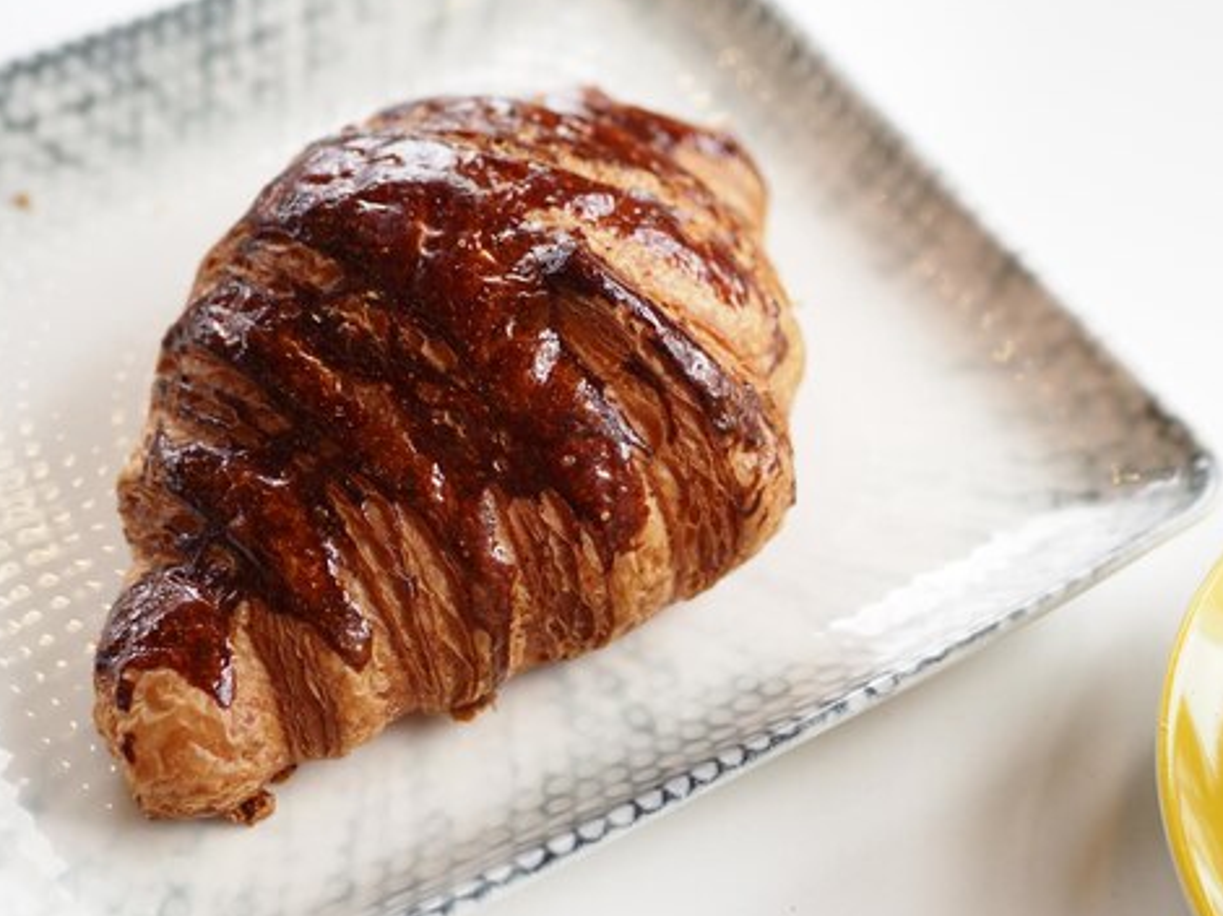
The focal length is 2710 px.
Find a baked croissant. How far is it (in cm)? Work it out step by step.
Position in the image: (438, 435)
Edges: (110, 742), (740, 149)
Size in pixels = sqrt((740 - 110)^2 + (742 - 149)^2) = 865 px
Actual size ≈ 13.5 cm
Distance = focal length * actual size / size in pixels = 2710 * 13.5 / 865 = 42.3 cm
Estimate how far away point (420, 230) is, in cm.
42.6
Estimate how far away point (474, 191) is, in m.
0.431
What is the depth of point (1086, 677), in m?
0.452
